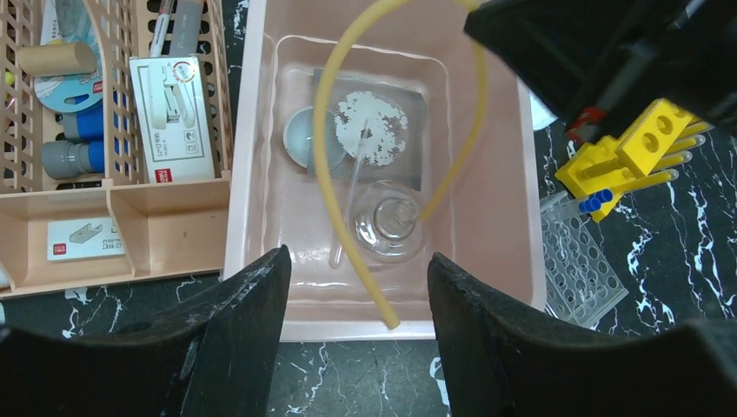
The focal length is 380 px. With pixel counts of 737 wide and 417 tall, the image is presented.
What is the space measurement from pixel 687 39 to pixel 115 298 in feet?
1.313

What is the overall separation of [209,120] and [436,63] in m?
0.239

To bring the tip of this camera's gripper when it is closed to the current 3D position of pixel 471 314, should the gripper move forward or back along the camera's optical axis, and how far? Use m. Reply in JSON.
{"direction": "back", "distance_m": 0.060}

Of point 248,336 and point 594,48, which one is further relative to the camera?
point 594,48

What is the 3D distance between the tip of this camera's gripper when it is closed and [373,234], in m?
0.229

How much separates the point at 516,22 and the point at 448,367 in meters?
0.164

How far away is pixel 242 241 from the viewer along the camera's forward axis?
0.715 ft

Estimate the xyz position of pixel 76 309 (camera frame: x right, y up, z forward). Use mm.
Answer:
(-241, -83, 314)

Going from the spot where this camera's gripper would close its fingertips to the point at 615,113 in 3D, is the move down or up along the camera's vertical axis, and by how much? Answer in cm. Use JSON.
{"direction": "up", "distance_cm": 5.9}

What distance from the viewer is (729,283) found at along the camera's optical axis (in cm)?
49.0

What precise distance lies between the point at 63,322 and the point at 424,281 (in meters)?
0.324

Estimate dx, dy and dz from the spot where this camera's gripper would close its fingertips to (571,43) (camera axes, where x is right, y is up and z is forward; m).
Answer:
(0.096, 0.094, 0.018)

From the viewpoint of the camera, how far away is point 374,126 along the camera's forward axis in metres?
0.388

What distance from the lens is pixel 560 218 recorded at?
0.412 meters

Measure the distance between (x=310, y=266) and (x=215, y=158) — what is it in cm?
13.2

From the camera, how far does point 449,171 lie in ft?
1.243

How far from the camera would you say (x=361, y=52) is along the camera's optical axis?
1.263 ft

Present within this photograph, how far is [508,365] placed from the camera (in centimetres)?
6.7

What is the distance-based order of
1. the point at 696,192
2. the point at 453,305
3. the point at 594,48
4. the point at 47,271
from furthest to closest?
1. the point at 696,192
2. the point at 47,271
3. the point at 594,48
4. the point at 453,305

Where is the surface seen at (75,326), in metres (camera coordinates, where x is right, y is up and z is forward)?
(-0.240, -0.096, 0.311)

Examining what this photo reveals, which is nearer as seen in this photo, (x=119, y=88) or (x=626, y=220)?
(x=119, y=88)

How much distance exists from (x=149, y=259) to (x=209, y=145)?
0.114m

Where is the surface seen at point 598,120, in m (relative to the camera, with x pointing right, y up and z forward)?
(0.100, 0.039, 0.156)

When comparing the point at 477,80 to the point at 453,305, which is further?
the point at 477,80

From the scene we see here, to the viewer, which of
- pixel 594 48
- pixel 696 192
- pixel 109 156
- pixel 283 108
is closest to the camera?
pixel 594 48

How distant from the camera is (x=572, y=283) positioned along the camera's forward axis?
41.9 centimetres

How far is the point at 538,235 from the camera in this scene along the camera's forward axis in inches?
10.49
